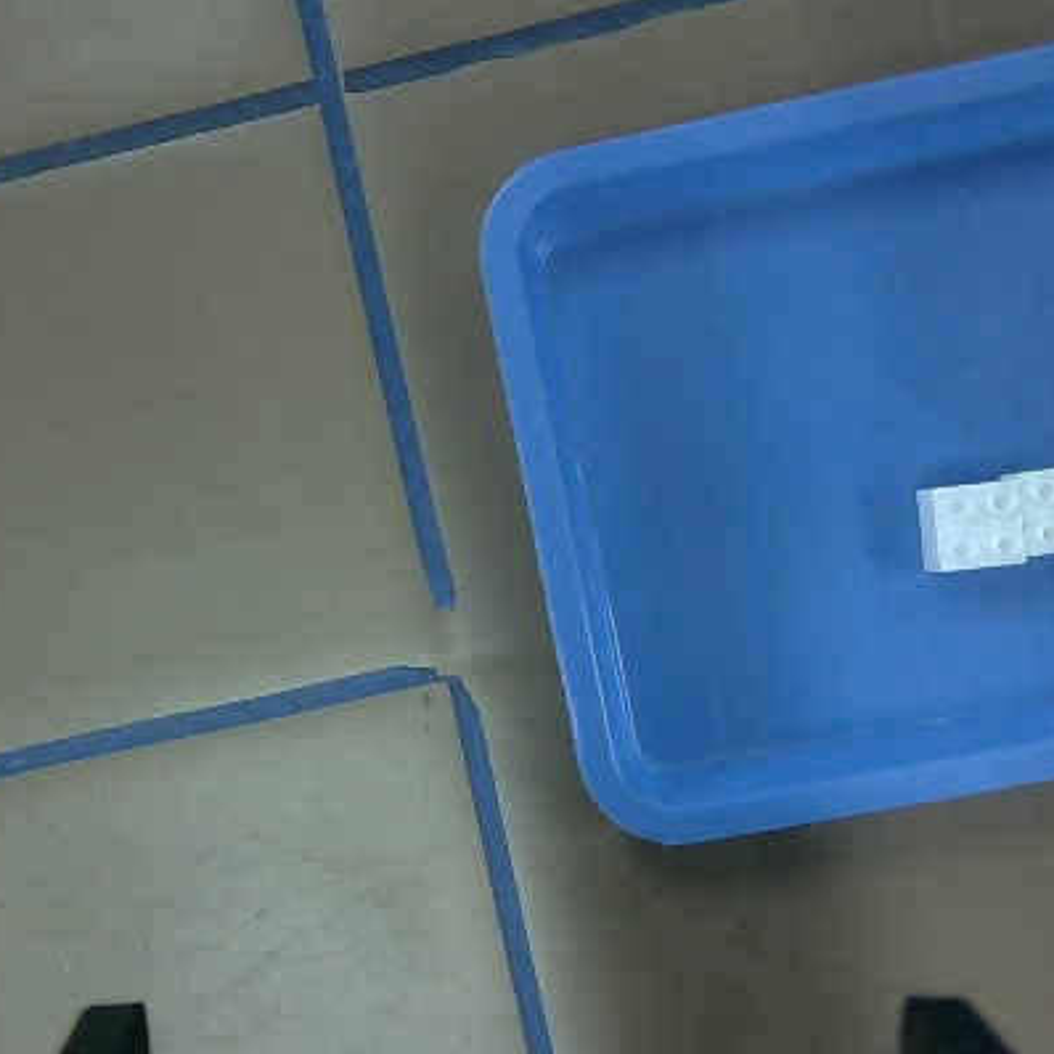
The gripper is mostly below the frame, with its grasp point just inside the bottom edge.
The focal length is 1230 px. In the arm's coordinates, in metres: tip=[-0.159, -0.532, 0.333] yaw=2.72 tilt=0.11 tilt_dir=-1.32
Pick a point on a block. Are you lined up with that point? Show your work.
Block: pixel (973, 523)
Spot straight below the gripper: (527, 701)
Offset right in the image ≈ 0.168 m
Offset up in the image ≈ 0.071 m
Image right, in the arm's axes = (cos(yaw), sin(yaw)) = (cos(2.72), sin(2.72)) = (-0.912, 0.409)
Image up, in the arm's axes = (-sin(yaw), cos(yaw)) = (-0.409, -0.912)
Move = offset right × image right + offset up × image up = 0.168 × (-0.912, 0.409) + 0.071 × (-0.409, -0.912) = (-0.182, 0.004) m
Target = tip + move = (-0.159, -0.532) + (-0.182, 0.004) = (-0.341, -0.528) m
Distance to move = √((-0.182)² + 0.004²) = 0.182 m
Lined up (within 0.02 m)? 0.182 ≥ 0.02, so no
